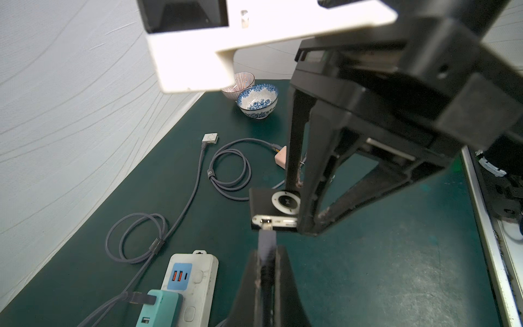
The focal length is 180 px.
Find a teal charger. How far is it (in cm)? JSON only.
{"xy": [158, 315], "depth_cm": 22.4}
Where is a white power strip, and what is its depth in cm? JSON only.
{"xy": [189, 278], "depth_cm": 28.0}
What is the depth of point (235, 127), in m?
0.537
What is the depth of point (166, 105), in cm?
60.9
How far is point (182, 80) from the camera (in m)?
0.063
